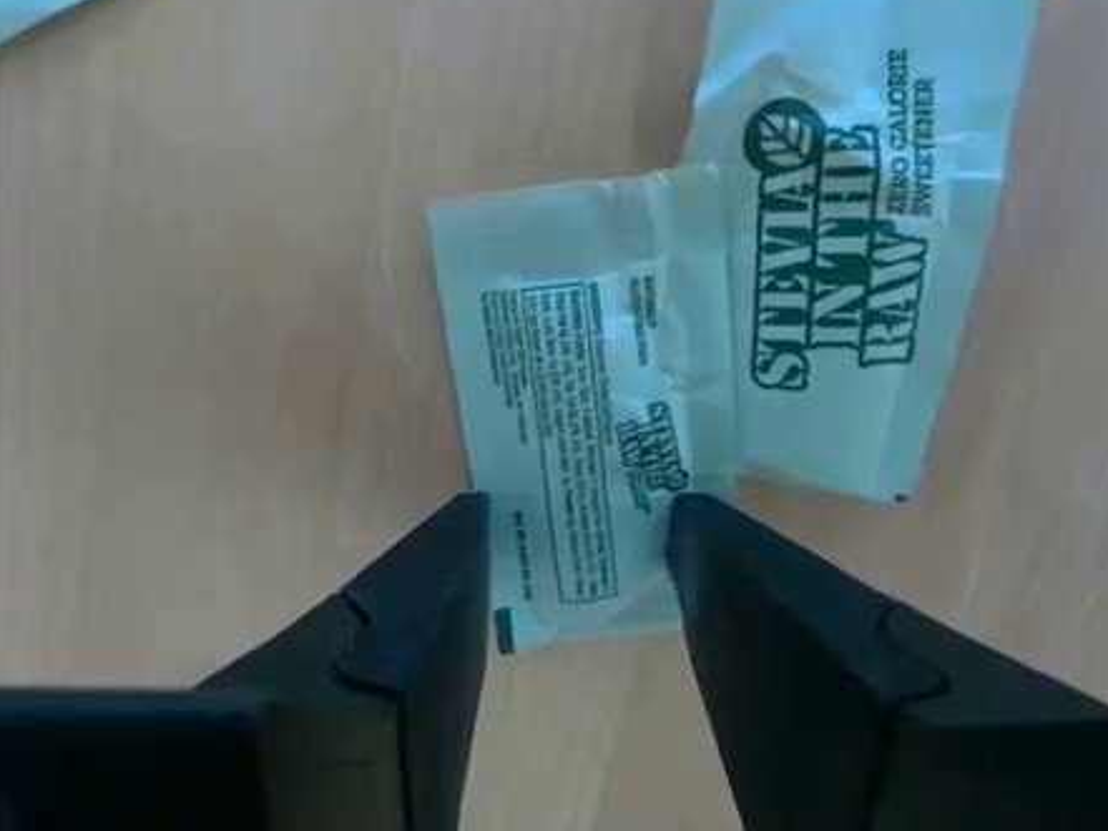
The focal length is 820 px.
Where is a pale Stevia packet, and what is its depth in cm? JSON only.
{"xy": [870, 41], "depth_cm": 7.9}
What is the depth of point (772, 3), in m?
0.078
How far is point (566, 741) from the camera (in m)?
0.108
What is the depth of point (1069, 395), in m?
0.089
